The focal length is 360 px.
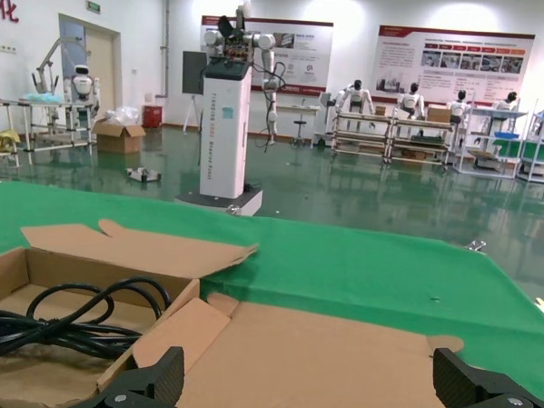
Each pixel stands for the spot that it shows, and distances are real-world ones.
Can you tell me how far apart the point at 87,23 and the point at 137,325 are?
698.5 cm

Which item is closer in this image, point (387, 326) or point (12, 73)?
point (387, 326)

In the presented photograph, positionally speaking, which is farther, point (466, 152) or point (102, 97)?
point (102, 97)

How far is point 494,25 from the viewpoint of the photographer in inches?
232.06

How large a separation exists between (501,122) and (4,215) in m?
6.732

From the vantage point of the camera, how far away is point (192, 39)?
6969 millimetres

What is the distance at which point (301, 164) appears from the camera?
17.872 feet

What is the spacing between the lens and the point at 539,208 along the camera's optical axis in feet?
13.729

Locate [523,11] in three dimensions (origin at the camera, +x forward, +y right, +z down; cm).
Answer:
(576.7, 417.3, -319.6)

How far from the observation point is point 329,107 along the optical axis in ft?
21.965

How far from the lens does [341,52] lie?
21.321 feet

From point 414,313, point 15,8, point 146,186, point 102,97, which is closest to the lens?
point 414,313

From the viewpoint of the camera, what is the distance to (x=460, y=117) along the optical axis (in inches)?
229.59

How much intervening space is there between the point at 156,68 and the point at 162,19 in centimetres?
95.9

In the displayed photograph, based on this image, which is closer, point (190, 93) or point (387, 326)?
point (387, 326)

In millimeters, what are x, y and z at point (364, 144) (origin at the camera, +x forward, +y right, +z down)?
(6527, 1707, -1102)

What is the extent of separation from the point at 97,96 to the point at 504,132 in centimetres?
658.7

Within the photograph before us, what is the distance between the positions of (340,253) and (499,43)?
277.77 inches

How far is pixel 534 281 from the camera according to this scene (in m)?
2.436

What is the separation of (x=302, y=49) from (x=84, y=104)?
3862 millimetres

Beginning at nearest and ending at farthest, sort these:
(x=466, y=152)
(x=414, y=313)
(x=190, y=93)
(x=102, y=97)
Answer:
(x=414, y=313) < (x=466, y=152) < (x=102, y=97) < (x=190, y=93)

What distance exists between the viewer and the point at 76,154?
16.516 ft

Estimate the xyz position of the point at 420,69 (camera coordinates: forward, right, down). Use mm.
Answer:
(6278, 2662, -2402)
